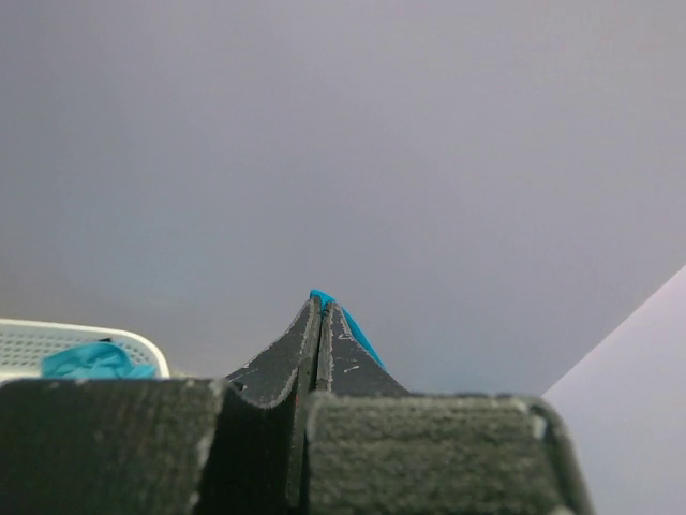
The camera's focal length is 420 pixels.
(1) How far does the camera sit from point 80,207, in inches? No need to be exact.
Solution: around 23 in
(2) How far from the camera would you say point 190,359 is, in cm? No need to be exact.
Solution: around 76 cm
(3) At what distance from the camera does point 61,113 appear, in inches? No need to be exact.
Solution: around 20 in
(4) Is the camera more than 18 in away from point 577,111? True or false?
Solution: true
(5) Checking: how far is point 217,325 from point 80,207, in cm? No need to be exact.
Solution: around 28 cm
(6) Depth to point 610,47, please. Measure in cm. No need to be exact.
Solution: around 56 cm
